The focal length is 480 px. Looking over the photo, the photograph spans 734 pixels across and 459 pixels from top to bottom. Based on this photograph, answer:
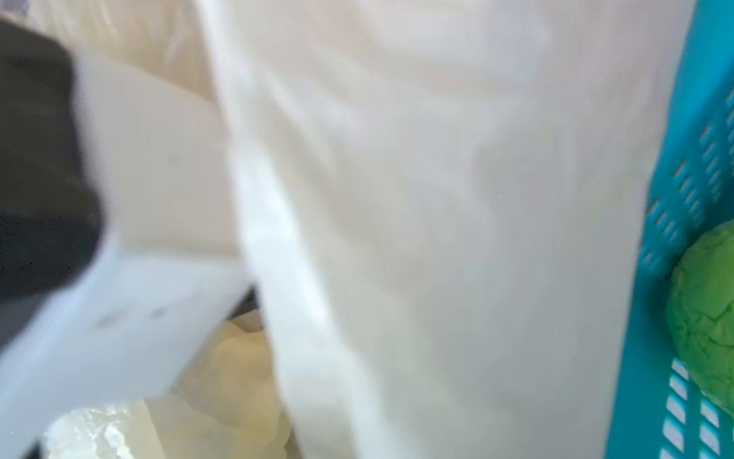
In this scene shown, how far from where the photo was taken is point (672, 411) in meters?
0.131

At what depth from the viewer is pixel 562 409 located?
68mm

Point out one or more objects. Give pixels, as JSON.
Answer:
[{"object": "bag", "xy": [430, 181]}]

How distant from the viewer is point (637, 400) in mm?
124

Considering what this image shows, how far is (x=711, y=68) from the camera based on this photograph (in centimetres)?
8.3

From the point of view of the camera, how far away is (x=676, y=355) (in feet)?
0.492
